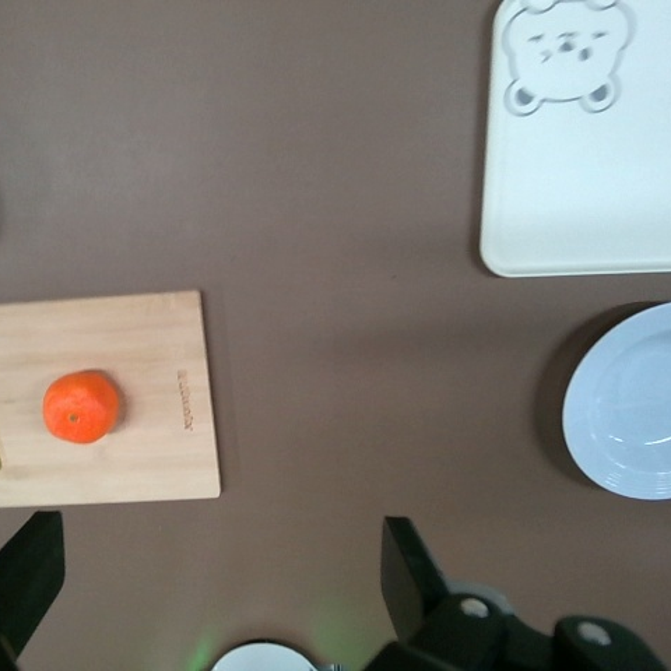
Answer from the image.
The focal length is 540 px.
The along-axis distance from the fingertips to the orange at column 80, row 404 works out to 36.7cm.
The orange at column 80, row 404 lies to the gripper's left.
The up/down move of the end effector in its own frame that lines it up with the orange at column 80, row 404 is 3.2cm down.
